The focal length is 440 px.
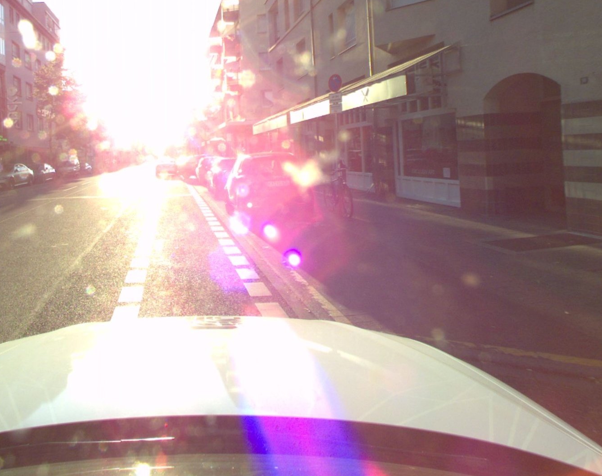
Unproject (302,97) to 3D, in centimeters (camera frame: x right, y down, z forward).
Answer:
(4, -638, 2001)

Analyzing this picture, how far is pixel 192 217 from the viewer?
10.8 m

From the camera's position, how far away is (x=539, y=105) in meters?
10.1

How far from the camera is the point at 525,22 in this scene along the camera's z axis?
322 inches

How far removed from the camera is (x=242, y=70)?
34.0 metres

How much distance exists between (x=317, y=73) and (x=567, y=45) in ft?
37.5

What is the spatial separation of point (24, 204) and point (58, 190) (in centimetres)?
706

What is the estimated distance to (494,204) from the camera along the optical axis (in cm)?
988

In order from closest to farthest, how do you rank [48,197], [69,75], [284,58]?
[48,197] → [284,58] → [69,75]

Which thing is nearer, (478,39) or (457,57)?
(478,39)

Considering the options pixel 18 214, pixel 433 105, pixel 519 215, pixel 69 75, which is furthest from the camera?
pixel 69 75

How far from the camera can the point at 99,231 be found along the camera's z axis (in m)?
8.64

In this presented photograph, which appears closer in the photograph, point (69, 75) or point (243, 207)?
point (243, 207)

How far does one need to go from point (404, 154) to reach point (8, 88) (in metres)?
34.1

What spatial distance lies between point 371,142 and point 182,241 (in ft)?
25.4

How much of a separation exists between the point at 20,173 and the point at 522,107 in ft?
78.8

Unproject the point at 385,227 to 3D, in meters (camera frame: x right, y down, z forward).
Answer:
(1.50, -0.26, 9.11)

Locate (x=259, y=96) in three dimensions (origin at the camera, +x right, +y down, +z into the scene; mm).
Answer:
(-3388, -11196, 34259)

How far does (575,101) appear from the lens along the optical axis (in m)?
7.65

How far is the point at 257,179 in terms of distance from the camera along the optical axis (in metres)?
9.57

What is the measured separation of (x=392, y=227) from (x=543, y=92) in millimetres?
4366

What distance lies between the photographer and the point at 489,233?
8355 mm
